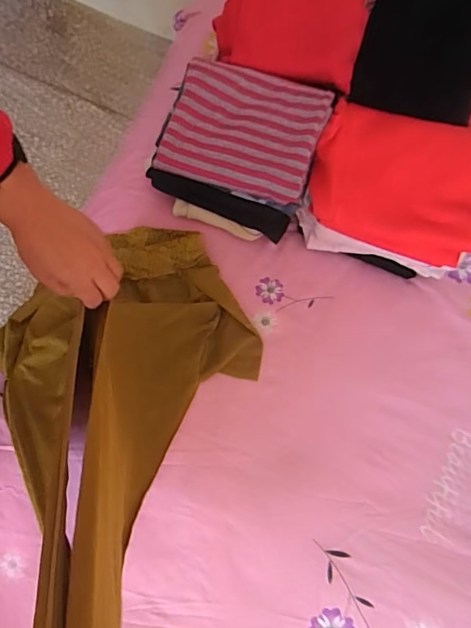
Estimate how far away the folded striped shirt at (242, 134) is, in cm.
67.0
